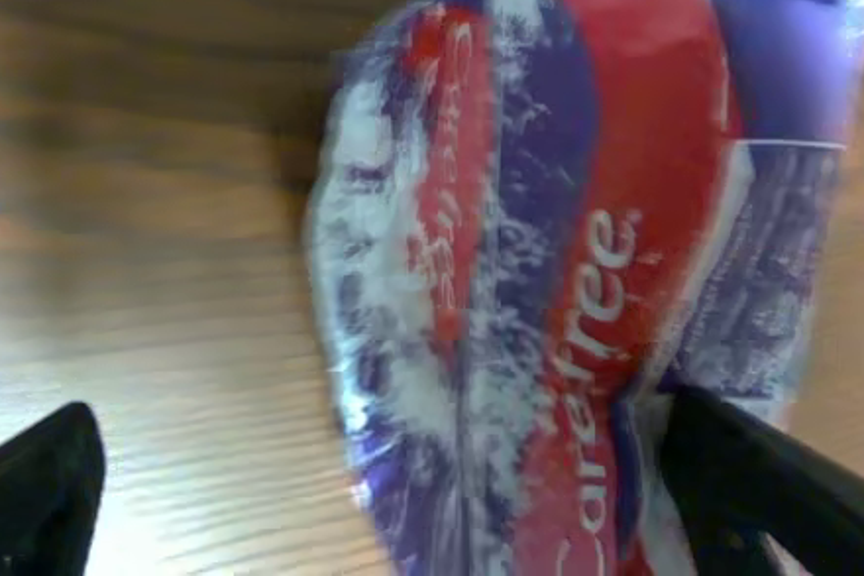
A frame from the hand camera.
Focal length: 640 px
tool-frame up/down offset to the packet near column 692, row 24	up 59 millimetres
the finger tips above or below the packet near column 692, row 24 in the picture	below
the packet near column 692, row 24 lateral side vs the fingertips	right
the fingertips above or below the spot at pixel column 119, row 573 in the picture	above
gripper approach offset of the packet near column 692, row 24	24 millimetres
